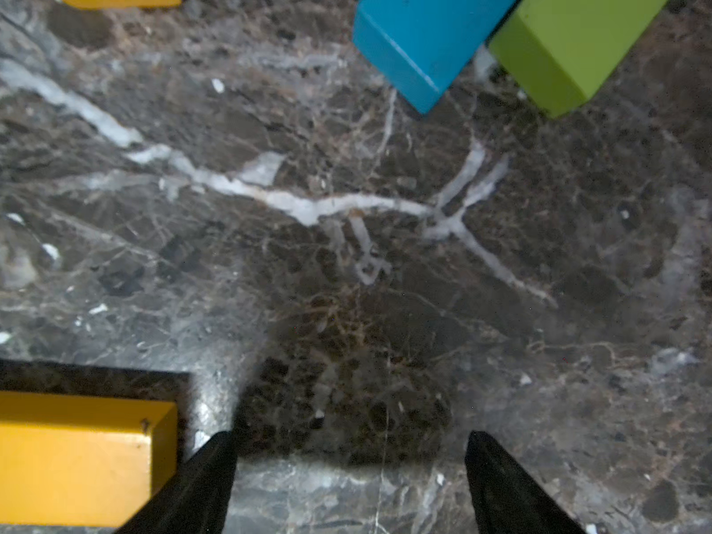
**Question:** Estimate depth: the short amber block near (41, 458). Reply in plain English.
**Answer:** Relative to the camera, the short amber block near (41, 458) sits at a depth of 7.6 cm.

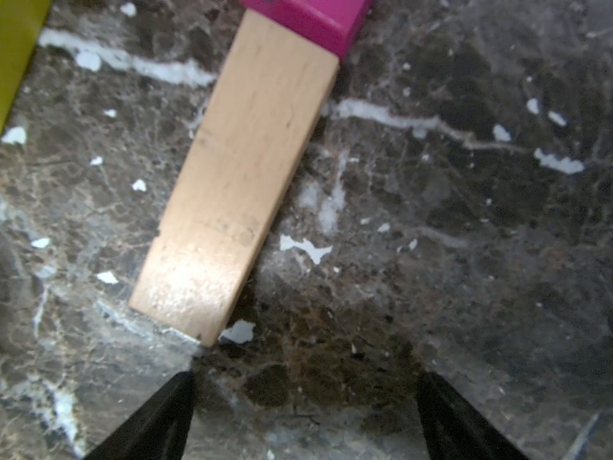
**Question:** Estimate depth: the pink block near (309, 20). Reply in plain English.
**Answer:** Relative to the camera, the pink block near (309, 20) sits at a depth of 7.5 cm.

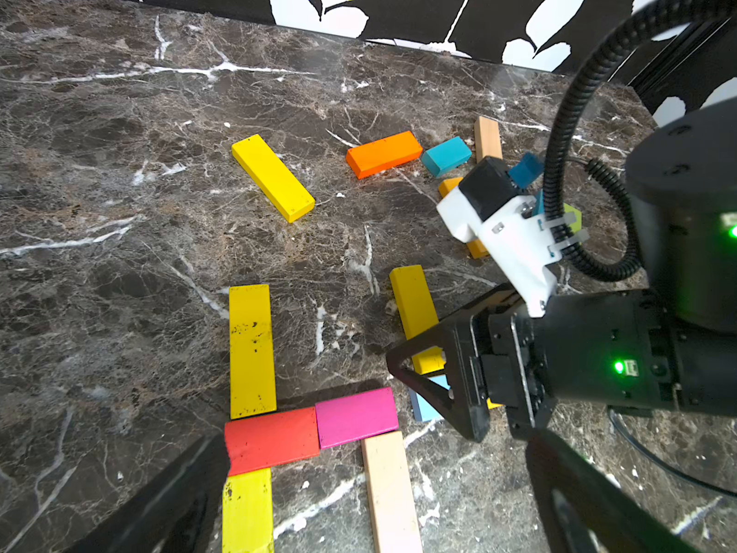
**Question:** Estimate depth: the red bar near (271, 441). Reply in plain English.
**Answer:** Relative to the camera, the red bar near (271, 441) sits at a depth of 21.0 cm.

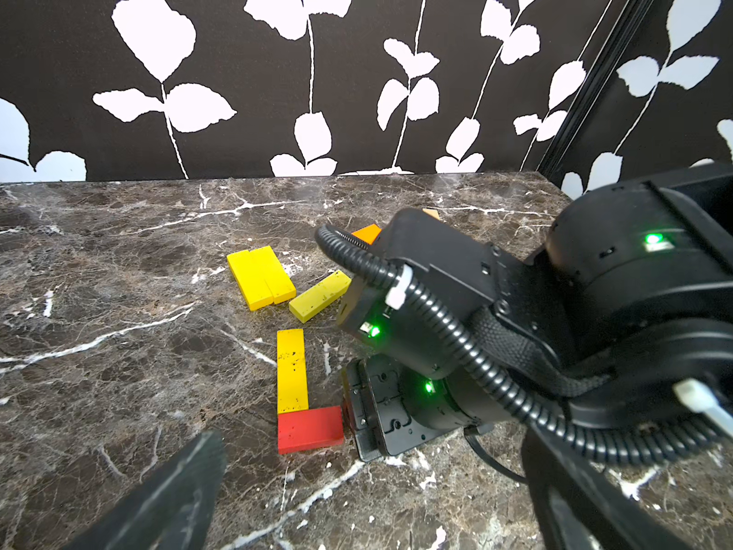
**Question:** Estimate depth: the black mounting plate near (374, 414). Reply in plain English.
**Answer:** Relative to the camera, the black mounting plate near (374, 414) sits at a depth of 22.3 cm.

